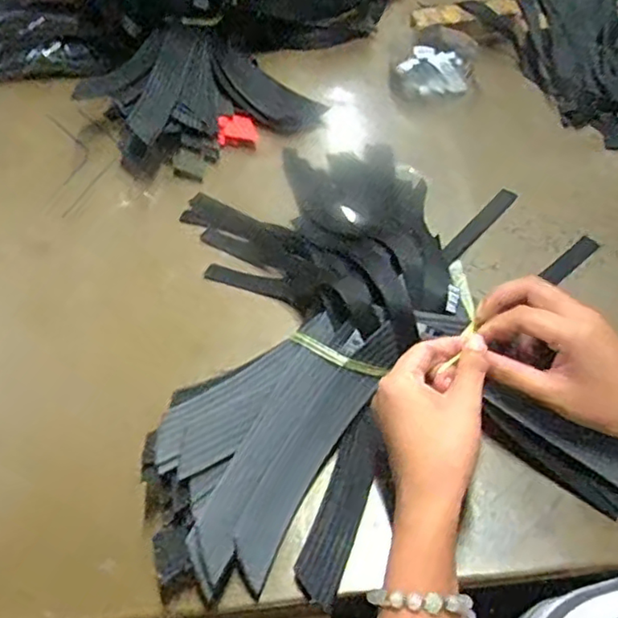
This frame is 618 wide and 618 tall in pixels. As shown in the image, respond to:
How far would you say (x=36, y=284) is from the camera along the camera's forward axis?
61.7cm

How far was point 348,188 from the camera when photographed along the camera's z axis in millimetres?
614

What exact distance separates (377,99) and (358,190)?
15.1 centimetres

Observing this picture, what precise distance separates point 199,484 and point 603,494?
27.8 centimetres

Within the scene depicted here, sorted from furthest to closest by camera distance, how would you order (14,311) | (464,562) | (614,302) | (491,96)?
(491,96) → (14,311) → (614,302) → (464,562)

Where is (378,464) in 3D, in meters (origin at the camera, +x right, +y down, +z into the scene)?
(0.051, 0.112, 0.447)

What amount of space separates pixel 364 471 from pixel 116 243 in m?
0.348

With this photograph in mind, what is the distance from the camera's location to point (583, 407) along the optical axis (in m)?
0.399

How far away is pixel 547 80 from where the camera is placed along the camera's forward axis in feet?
2.232

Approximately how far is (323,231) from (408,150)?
0.155m

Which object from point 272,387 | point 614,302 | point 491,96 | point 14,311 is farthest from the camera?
point 491,96

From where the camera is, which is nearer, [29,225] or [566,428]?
[566,428]

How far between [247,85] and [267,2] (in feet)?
0.375

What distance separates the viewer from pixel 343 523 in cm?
43.4

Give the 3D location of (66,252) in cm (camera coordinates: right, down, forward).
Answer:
(-24.8, -5.8, 63.4)

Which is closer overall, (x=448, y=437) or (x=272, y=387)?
(x=448, y=437)

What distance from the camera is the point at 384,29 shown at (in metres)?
0.772

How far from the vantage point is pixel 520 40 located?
2.287ft

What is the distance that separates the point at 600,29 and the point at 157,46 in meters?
0.504

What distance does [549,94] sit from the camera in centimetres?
67.8

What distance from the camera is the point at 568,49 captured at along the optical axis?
2.246ft

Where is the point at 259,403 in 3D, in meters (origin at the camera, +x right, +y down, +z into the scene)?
(-0.036, 0.069, 0.456)

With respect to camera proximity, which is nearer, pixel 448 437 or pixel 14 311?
pixel 448 437
